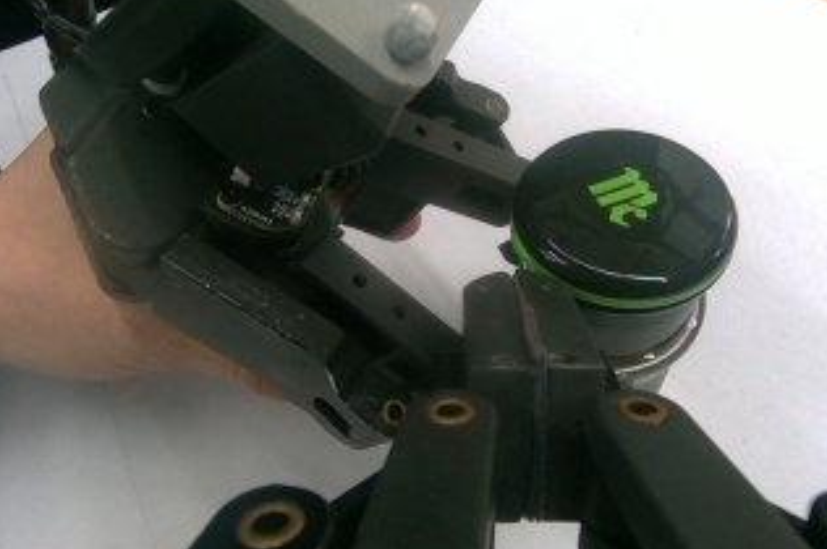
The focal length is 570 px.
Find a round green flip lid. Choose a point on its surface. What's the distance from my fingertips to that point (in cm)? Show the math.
Where the fingertips would meet: at (504, 320), depth ≈ 11.2 cm
Round green flip lid: at (624, 215), depth ≈ 10.2 cm
Ahead = object depth − fingertip depth = 10.2 − 11.2 = -1.0 cm
Right of the fingertips ≈ 2.1 cm
Down from the fingertips ≈ -1.9 cm
Distance = √(ahead² + right² + down²) = √((-1.0)² + 2.1² + (-1.9)²) = 3.0 cm
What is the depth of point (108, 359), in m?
0.123
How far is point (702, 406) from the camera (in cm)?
19.0
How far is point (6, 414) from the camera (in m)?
0.218
